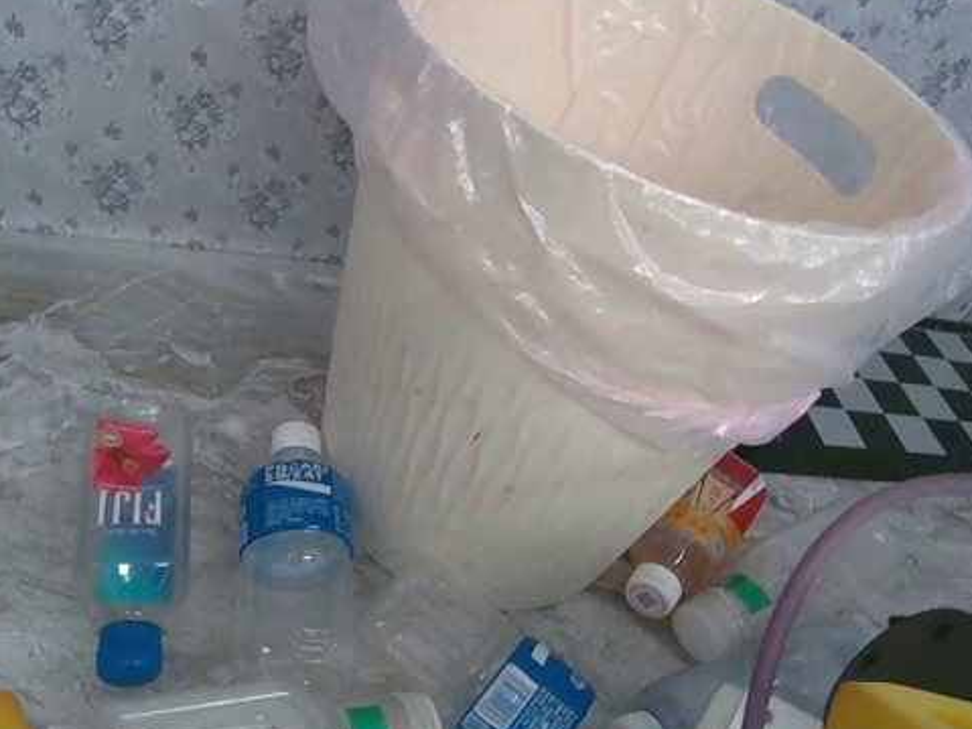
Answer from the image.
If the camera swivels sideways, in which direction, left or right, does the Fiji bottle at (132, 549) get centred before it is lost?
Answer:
Left.
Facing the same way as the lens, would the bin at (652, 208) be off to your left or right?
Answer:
Right.
